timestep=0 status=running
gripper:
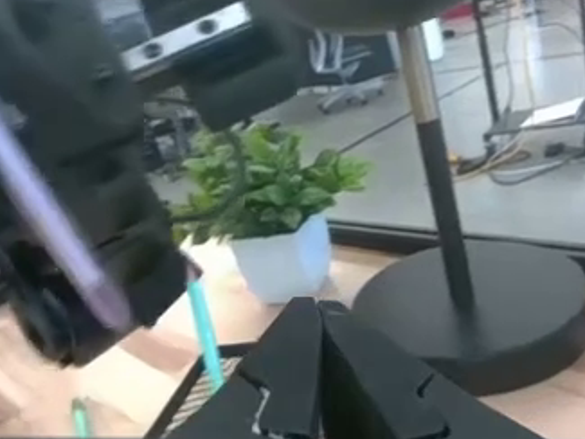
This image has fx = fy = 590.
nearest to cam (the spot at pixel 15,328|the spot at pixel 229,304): The spot at pixel 229,304
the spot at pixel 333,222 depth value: 61 centimeters
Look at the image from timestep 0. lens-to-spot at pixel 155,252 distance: 27 centimeters
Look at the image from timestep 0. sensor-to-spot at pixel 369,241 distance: 57 centimeters
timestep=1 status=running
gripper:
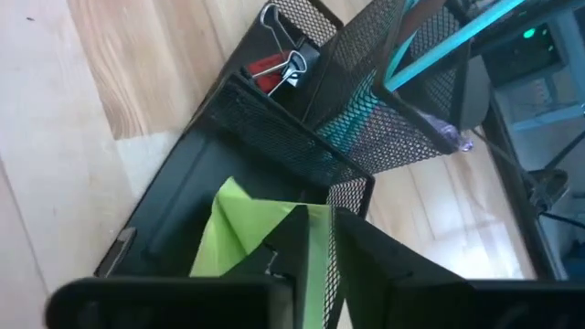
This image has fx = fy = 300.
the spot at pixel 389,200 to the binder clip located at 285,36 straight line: 16 centimeters
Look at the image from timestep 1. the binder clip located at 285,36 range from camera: 22 centimeters
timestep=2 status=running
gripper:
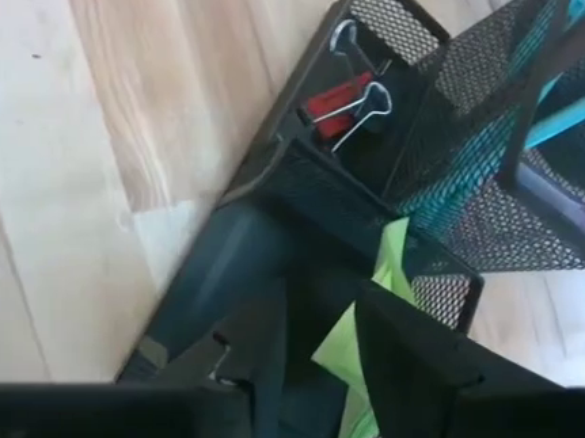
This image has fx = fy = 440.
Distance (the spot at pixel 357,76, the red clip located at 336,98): 2 centimeters
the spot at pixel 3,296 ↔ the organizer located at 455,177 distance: 17 centimeters
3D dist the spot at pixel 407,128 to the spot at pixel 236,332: 17 centimeters
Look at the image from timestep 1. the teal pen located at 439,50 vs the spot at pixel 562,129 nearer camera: The teal pen located at 439,50
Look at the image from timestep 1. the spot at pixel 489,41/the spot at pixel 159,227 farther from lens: The spot at pixel 489,41
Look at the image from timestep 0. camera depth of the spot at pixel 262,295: 51 centimeters
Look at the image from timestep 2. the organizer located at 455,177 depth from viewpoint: 18 centimeters
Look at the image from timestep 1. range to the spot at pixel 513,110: 271 centimeters
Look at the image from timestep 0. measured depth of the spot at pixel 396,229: 56 centimeters
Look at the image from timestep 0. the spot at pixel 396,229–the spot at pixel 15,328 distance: 42 centimeters
